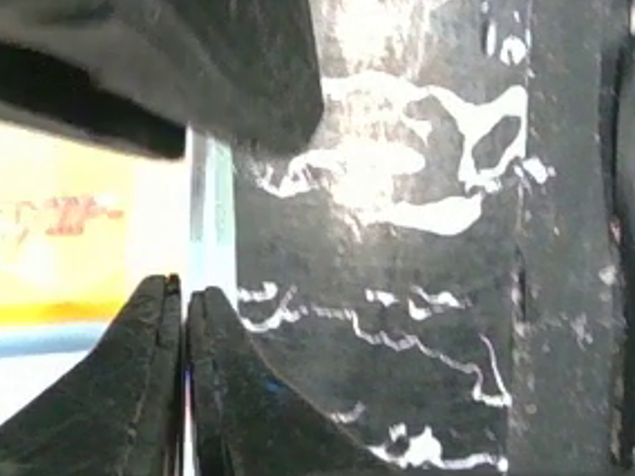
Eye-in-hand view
What's the distance to pixel (531, 381) from the camera position? Measure in mm. Roughly is fine.
275

the depth at pixel (291, 275)? Measure in mm. Roughly is fine.
258

In terms of distance from the camera, does pixel (631, 425) exceed pixel (162, 374)? Yes or no?
Yes

closer to camera: pixel (276, 448) or pixel (524, 77)?
pixel (276, 448)

